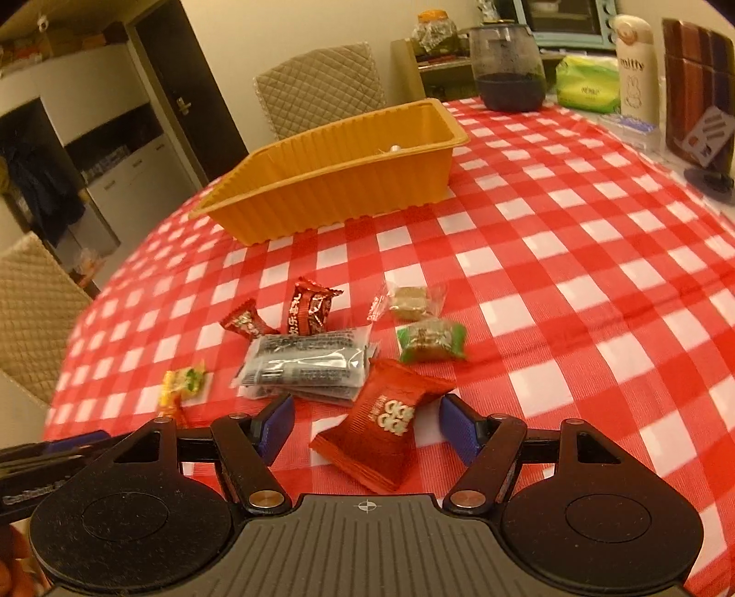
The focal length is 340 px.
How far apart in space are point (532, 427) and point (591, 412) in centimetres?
3.3

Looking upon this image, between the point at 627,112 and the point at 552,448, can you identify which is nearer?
the point at 552,448

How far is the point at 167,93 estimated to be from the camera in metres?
2.285

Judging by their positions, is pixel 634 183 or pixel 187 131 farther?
pixel 187 131

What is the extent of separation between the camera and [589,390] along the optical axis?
147 mm

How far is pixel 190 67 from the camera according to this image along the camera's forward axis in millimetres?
2149

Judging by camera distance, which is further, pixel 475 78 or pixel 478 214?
pixel 475 78

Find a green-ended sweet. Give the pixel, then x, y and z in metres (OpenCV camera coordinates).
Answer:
[432, 342], at (0.035, 0.014, 0.182)

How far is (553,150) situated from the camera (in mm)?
328

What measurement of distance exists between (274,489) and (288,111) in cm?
127.7

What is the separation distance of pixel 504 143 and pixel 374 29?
1125 mm

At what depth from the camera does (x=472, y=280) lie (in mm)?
226

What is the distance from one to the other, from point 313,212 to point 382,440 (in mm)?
235

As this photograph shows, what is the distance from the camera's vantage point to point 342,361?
0.185 metres

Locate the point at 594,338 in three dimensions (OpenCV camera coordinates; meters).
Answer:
(0.130, 0.012, 0.165)

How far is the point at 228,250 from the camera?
366mm

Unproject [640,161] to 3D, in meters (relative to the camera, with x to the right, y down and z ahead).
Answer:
(0.313, -0.178, 0.269)

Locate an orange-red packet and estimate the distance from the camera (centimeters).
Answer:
(381, 427), 15.0 centimeters

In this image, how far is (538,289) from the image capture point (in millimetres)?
203
